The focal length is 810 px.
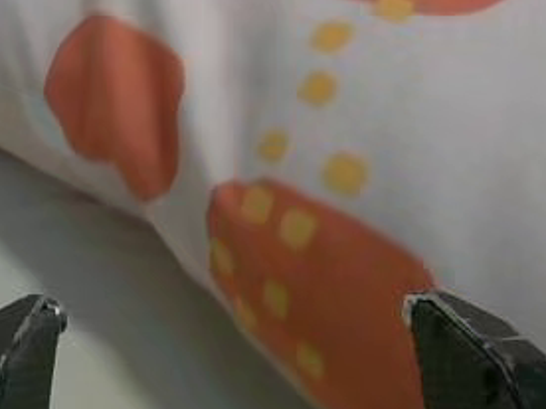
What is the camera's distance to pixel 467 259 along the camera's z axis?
17.4 centimetres

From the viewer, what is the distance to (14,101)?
29.3cm

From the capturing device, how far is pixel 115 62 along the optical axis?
0.823 ft

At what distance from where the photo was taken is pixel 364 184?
192 millimetres

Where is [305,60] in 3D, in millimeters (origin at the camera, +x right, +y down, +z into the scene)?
(8, -37, 213)

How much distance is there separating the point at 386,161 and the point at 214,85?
0.063 m

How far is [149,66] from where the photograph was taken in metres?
0.246

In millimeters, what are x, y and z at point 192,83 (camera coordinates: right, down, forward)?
(-24, -35, 232)

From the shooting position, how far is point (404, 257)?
7.21 inches

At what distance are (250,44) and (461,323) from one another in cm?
14.3

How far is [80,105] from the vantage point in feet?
0.879

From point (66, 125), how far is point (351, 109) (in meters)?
0.119

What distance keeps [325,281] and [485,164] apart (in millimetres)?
47

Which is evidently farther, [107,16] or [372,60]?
[107,16]

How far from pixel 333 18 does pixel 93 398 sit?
0.475ft

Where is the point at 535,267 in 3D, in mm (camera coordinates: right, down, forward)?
(51, 13, 166)

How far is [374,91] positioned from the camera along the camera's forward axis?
198 millimetres

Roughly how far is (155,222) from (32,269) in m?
0.074

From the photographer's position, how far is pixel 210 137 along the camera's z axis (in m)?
0.226
